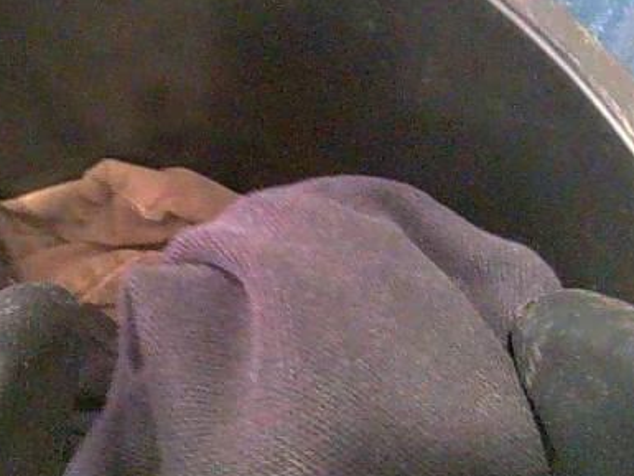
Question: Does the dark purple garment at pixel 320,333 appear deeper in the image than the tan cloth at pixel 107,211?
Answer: no

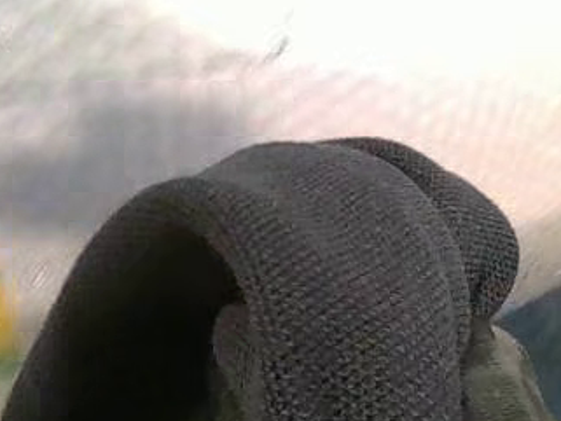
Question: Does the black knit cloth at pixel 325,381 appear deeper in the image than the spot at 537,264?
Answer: no

